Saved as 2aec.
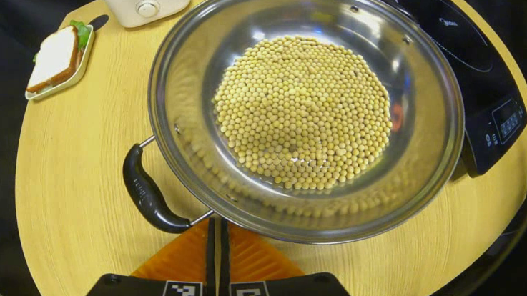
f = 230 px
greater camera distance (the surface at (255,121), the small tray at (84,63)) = the small tray at (84,63)
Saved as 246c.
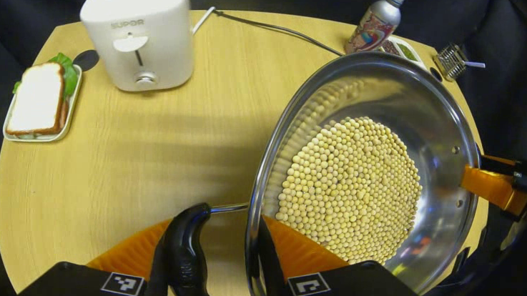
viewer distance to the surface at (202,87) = 21.6 cm
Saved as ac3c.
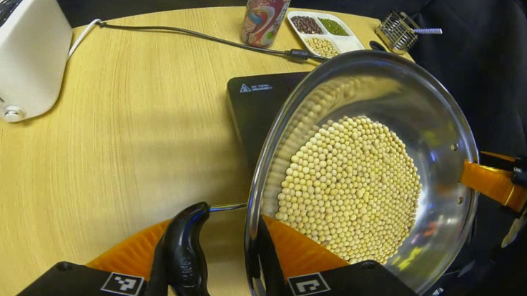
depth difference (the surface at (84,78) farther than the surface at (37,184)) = 4.8 cm
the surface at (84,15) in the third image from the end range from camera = 31.6 cm
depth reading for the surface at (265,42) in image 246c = 25.8 cm
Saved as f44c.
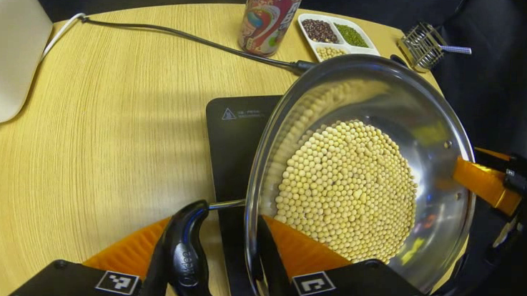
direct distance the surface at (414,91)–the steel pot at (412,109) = 2.4 cm
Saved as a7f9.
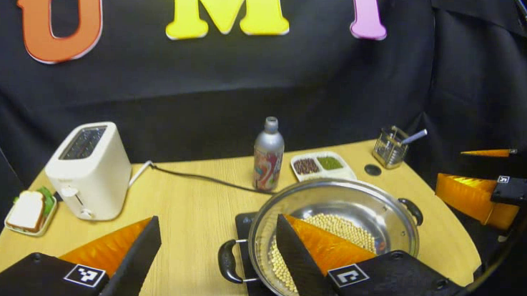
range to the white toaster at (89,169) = 25.8 cm
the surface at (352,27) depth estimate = 47.1 cm
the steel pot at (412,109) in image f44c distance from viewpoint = 20.2 cm
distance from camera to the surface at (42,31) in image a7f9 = 25.9 cm
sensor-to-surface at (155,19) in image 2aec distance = 26.7 cm
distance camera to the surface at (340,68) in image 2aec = 22.7 cm
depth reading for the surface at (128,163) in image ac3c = 16.7 cm
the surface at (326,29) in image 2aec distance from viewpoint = 22.6 cm
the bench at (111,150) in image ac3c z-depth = 16.6 cm
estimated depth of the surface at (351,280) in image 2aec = 17.4 cm
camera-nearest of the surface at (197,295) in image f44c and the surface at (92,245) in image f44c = the surface at (197,295) in image f44c
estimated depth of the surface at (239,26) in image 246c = 26.1 cm
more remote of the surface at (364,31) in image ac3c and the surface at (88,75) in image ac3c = the surface at (364,31) in image ac3c
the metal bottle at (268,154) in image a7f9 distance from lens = 37.3 cm
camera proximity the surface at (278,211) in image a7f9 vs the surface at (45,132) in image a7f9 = the surface at (278,211) in image a7f9
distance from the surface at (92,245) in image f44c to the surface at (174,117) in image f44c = 15.2 cm
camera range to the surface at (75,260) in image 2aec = 17.0 cm
